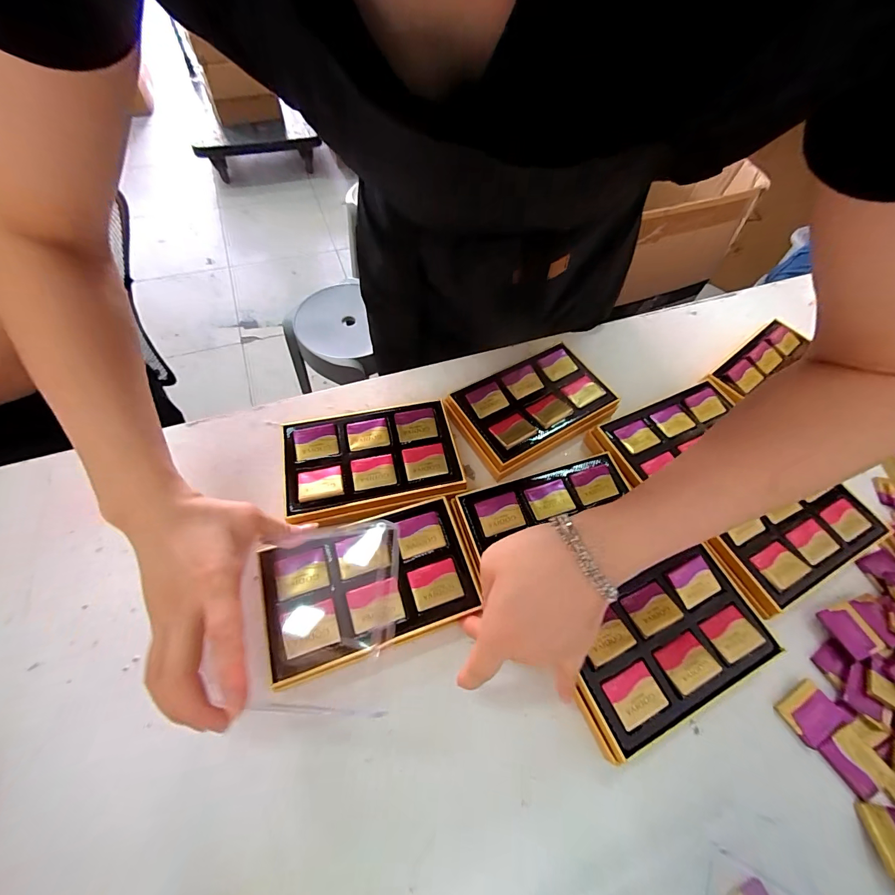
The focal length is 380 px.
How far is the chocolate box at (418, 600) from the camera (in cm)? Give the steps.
Endpoints: (265, 622), (471, 559)
Real size: about 17.9 cm
Size in pixels = sqrt((471 - 265)^2 + (622 - 559)^2) = 215 px
Distance from the camera = focal length * real size / size in pixels = 380 * 17.9 / 215 = 31.6 cm
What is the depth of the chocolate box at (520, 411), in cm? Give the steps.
Endpoints: (468, 443), (593, 373)
Real size: about 15.6 cm
Size in pixels = sqrt((593 - 468)^2 + (443 - 373)^2) = 143 px
Distance from the camera = focal length * real size / size in pixels = 380 * 15.6 / 143 = 41.5 cm
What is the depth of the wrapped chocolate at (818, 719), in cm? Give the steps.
Endpoints: (790, 690), (832, 734)
Real size: about 4.8 cm
Size in pixels = sqrt((832 - 790)^2 + (734 - 690)^2) = 61 px
Distance from the camera = focal length * real size / size in pixels = 380 * 4.8 / 61 = 29.9 cm
